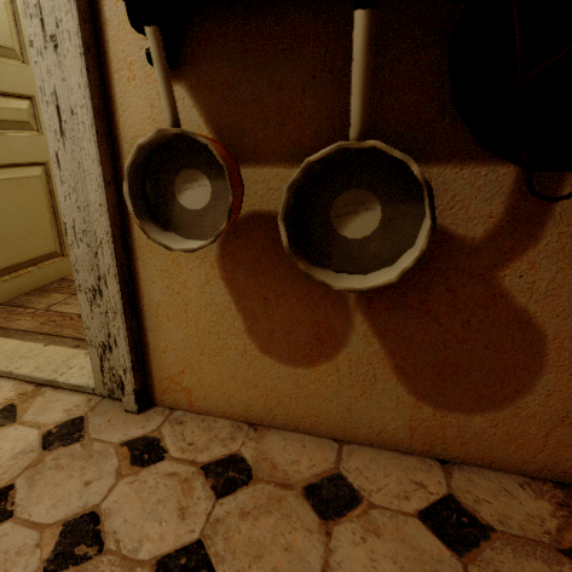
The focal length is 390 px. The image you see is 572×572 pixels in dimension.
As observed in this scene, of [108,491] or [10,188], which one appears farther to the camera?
[10,188]

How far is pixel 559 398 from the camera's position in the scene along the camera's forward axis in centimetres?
99

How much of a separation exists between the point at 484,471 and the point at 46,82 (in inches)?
61.9

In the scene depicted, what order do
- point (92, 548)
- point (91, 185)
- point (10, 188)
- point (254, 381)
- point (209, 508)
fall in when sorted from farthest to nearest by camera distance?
point (10, 188), point (254, 381), point (91, 185), point (209, 508), point (92, 548)

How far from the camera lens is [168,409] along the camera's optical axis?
128 cm

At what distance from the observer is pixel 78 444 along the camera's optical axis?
43.7 inches

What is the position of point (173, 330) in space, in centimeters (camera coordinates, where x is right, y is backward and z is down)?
(-35, -118, 14)

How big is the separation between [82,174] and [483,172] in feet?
3.33

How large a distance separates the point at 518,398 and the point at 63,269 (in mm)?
2577

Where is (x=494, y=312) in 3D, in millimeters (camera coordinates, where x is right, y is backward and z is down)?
(482, -954, 64)

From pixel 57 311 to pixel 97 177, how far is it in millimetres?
1359

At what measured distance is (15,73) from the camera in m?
2.04

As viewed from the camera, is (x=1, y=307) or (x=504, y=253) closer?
(x=504, y=253)

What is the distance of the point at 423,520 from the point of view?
932 mm

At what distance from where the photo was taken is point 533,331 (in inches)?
37.4

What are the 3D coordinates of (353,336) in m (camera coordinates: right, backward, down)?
(0.18, -1.05, 0.14)

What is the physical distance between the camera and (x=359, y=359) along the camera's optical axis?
1.07 meters

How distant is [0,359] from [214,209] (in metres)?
1.30

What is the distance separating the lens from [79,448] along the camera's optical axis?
1.10 meters

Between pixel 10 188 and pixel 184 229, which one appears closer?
pixel 184 229

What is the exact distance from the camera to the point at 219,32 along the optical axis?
88 cm

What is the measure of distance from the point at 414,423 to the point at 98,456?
903mm

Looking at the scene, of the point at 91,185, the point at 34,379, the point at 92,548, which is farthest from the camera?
the point at 34,379
